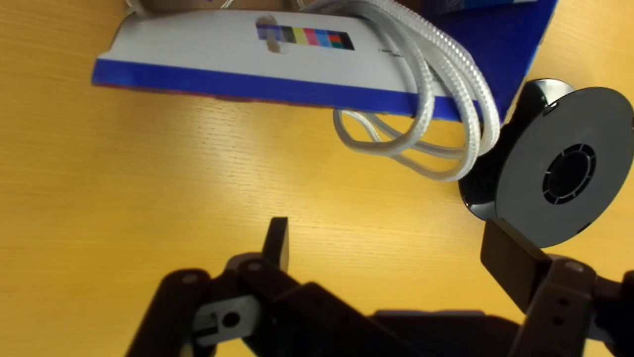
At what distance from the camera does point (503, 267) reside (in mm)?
143

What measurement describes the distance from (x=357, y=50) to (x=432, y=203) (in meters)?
0.348

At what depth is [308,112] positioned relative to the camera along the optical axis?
370 mm

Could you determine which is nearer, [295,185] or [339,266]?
[295,185]

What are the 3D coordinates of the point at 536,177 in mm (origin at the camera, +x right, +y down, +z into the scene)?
(250, -4, 417)

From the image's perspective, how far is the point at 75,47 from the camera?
29.2 centimetres

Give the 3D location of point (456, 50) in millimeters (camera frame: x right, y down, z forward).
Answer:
(58, -55, 154)

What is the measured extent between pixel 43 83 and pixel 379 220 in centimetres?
36.1

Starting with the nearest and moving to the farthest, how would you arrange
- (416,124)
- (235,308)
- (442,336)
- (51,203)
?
(442,336)
(235,308)
(416,124)
(51,203)

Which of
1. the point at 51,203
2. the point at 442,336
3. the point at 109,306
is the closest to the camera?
the point at 442,336

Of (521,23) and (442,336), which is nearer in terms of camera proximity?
(442,336)

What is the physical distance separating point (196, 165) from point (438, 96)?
0.878 feet

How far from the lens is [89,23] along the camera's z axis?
28.8 cm

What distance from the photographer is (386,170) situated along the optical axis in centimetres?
42.5

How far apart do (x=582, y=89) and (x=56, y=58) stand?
49.4 centimetres

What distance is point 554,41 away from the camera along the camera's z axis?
42.2 cm

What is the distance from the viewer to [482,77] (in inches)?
6.05

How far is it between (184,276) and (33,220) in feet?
1.048

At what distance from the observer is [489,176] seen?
42.3 cm

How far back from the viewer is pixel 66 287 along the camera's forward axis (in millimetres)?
368

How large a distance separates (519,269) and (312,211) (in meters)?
0.297

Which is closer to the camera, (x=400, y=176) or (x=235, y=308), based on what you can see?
(x=235, y=308)

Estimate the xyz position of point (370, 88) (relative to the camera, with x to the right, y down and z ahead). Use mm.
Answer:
(20, -36, 142)
